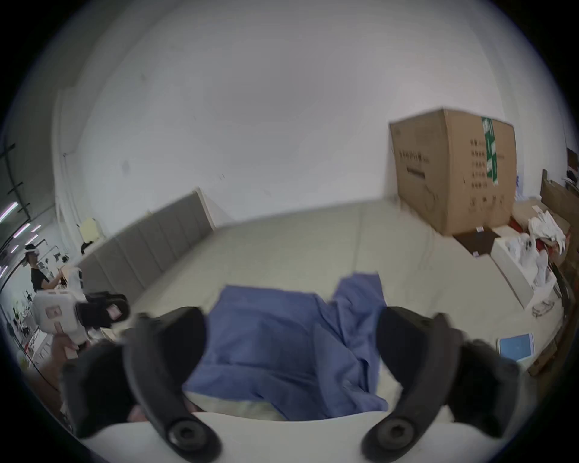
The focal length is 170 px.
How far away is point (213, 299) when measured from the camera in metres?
0.560

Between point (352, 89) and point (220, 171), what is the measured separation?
3.639 feet

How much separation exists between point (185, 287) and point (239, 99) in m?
1.221

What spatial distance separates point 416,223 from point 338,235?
38.9 centimetres

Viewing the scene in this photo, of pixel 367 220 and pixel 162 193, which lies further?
pixel 162 193

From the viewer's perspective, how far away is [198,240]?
122.5cm

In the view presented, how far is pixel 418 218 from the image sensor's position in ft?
2.285

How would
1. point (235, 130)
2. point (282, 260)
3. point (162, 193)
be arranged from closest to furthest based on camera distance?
point (282, 260)
point (235, 130)
point (162, 193)

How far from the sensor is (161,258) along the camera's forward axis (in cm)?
87.9

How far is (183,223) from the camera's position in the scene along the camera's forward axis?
1.100m

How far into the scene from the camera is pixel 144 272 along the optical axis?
740 mm

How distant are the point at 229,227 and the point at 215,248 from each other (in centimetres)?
35.2

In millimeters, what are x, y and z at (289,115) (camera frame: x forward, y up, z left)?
(948, 753, 0)

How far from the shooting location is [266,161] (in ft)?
3.678

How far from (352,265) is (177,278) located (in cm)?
85.1

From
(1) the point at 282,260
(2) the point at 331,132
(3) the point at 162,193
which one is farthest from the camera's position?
(3) the point at 162,193

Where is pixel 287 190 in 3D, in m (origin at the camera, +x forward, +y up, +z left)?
(1.191, 0.291, 0.015)

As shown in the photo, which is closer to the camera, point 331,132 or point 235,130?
point 331,132

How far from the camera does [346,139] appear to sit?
3.128 feet

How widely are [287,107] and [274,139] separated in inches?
9.29

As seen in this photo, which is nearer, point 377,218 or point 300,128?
point 377,218

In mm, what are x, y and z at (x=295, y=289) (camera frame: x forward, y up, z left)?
(523, -183, -20)

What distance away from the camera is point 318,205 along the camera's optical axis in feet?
3.910
